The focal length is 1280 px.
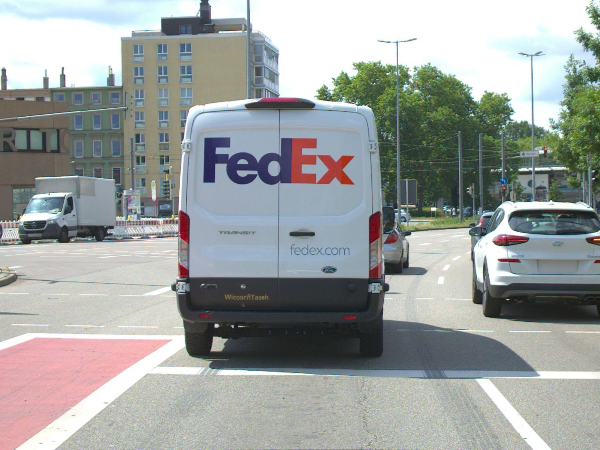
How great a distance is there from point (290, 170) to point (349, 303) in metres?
1.32

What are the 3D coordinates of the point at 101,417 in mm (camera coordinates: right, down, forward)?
(-1420, 1372, 9236)

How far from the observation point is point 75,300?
20.9 meters

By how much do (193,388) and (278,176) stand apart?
7.08ft

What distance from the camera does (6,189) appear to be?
232ft

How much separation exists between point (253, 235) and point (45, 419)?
320 centimetres

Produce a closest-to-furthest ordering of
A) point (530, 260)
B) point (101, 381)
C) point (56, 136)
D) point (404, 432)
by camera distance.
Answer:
point (404, 432), point (101, 381), point (530, 260), point (56, 136)

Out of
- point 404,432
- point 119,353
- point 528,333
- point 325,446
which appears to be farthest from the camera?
point 528,333

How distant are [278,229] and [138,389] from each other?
2.04 m

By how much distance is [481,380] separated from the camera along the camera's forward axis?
11327 mm

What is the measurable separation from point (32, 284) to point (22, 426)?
16.4 metres

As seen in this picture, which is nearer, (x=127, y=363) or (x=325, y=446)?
(x=325, y=446)

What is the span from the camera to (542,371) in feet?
39.2

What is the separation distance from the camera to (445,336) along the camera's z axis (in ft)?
50.0

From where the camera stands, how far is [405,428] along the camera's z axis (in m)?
8.83

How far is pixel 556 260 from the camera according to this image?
17.0 meters

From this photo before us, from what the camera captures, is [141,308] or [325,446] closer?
[325,446]

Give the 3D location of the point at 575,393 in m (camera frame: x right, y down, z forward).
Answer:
(2.27, 1.38, 10.56)

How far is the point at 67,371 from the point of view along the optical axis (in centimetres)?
1190

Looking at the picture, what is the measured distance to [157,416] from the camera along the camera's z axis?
30.6 feet

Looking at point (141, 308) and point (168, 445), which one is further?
point (141, 308)

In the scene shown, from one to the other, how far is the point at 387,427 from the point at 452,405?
3.29ft

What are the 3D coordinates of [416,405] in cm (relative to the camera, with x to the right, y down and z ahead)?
(90, 138, 993)
